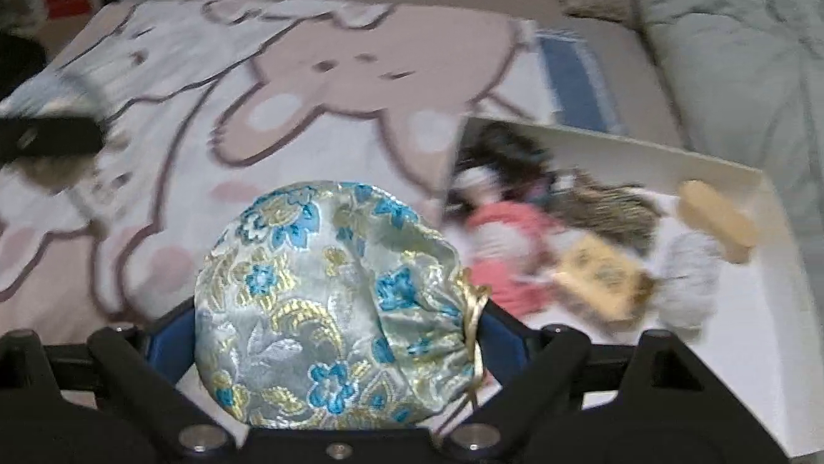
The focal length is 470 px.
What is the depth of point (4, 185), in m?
0.425
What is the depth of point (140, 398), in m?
0.063
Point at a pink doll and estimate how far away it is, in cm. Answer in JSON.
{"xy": [501, 243], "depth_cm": 29.5}
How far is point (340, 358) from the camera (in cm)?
11.1
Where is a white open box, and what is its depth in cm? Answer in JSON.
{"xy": [615, 144], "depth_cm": 35.7}
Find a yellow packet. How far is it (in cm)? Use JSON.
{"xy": [601, 273], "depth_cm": 28.7}
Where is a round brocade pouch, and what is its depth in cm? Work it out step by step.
Pixel: (325, 287)
Opposite edges: (195, 307), (477, 303)
Apparent size = √((477 − 195)² + (307 − 303)²) = 282 px
True size ≈ 7.8 cm
Distance = focal length × true size ÷ apparent size = 470 × 7.8 ÷ 282 = 13.0 cm
